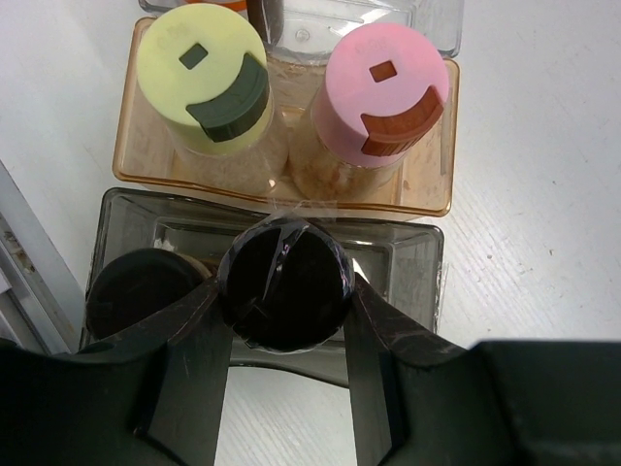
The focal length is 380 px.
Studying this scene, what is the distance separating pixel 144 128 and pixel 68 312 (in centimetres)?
13.6

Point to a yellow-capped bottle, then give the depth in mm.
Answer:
[203,70], 133 mm

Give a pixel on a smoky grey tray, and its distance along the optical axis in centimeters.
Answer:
[419,255], 19.9 centimeters

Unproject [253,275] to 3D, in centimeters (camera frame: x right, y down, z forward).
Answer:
(-1.5, 1.2, 11.9)

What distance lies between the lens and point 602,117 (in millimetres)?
263

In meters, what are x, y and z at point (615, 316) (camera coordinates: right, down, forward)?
(0.208, 0.053, 0.251)

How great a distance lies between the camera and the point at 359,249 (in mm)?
244

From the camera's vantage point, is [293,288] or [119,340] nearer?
[119,340]

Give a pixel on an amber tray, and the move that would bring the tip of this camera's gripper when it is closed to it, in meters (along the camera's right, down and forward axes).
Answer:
(439,183), offset (0.071, -0.042, 0.034)

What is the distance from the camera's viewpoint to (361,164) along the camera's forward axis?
16.5 centimetres

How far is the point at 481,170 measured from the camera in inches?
9.99

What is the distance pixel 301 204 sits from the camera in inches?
7.81

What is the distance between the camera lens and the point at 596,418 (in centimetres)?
2.9

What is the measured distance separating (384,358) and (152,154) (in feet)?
0.535

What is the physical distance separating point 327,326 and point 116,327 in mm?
71

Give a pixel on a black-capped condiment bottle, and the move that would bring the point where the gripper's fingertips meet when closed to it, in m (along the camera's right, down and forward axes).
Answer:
(283,270), offset (-0.001, -0.006, -0.031)

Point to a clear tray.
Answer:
[433,21]

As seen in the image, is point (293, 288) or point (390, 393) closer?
point (390, 393)

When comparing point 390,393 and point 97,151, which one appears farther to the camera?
point 97,151

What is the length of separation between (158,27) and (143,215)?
0.334 feet

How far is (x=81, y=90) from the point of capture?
24.0cm

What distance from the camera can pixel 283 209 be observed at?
197mm

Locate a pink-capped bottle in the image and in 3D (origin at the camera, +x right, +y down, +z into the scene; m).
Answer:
(384, 83), at (0.030, -0.056, 0.138)
